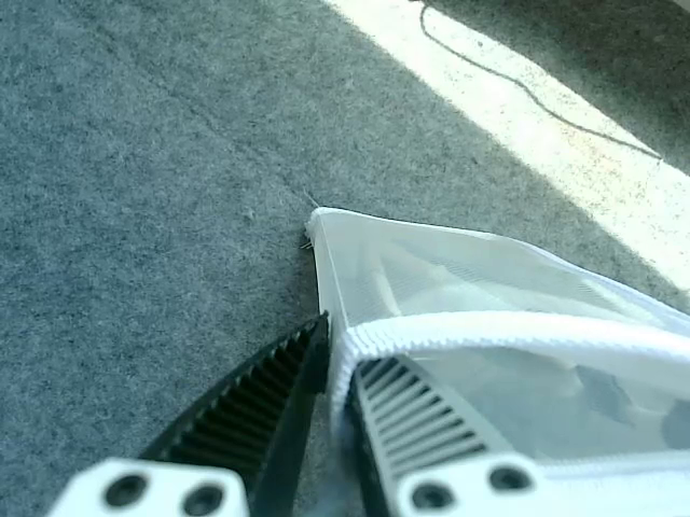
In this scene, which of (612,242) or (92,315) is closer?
(92,315)

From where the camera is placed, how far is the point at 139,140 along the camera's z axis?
0.313m

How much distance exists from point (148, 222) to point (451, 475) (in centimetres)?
27.2

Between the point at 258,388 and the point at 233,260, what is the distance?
203mm

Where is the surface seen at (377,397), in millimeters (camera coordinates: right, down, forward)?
(7, 28, 99)

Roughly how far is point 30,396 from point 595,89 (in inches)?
16.25

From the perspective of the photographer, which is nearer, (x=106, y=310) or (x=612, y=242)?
(x=106, y=310)

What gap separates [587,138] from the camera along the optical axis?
338mm

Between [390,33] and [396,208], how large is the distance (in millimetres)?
130

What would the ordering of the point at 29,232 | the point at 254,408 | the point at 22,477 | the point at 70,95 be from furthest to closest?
the point at 70,95, the point at 29,232, the point at 22,477, the point at 254,408

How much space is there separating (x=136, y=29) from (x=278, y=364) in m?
0.308

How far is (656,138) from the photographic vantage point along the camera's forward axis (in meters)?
0.343

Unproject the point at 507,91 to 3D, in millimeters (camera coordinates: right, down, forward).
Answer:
(113, -118, 342)

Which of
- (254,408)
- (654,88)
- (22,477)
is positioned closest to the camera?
(254,408)

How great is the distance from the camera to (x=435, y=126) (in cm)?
33.1

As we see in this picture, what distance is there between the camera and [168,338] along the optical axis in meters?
0.287

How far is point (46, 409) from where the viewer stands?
273 millimetres

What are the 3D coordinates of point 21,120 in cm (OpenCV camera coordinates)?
(-20.6, -8.9, 30.9)

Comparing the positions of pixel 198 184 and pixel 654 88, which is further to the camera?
pixel 654 88

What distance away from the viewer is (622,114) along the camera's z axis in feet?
1.131

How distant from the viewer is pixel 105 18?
1.083ft

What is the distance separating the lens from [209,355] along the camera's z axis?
28.6 cm

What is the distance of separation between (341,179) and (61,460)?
229mm
